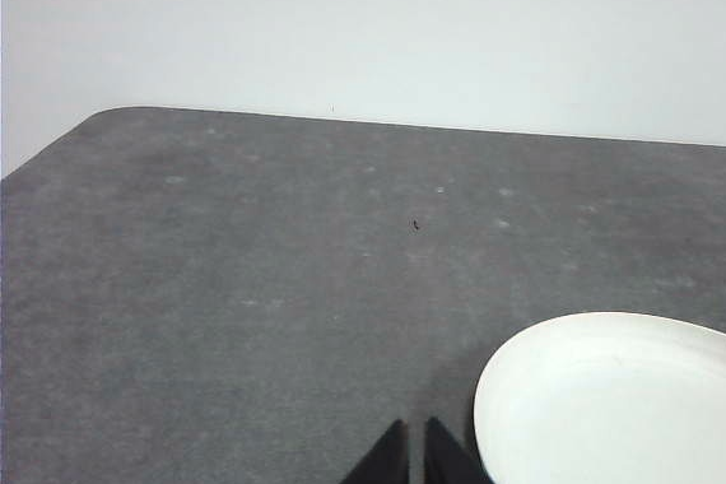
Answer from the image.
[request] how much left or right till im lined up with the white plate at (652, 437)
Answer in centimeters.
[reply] right 12.0
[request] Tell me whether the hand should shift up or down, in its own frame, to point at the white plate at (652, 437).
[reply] down
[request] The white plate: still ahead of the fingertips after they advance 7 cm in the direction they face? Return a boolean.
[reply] True
